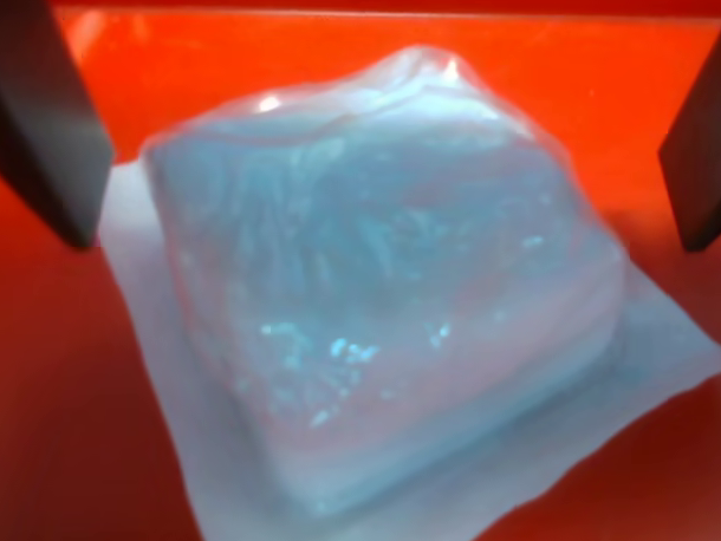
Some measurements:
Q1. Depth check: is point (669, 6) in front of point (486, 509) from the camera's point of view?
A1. no

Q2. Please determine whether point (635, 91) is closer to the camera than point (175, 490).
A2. no

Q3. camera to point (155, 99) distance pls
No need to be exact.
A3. about 0.15 m

